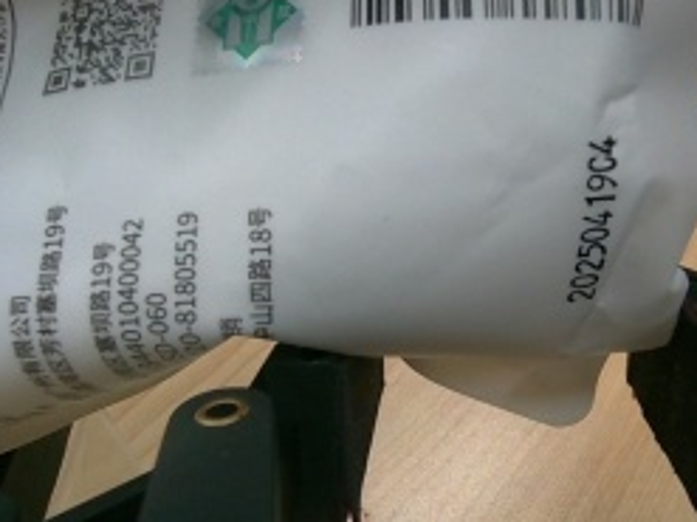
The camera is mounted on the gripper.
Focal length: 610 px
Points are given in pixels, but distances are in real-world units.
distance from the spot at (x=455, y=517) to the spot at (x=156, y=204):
14 centimetres
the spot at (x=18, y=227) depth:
6 centimetres
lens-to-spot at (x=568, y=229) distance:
6 centimetres
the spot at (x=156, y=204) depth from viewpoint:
6 centimetres
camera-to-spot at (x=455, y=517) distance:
17 centimetres
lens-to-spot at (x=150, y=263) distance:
6 centimetres
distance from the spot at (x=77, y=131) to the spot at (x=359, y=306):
3 centimetres
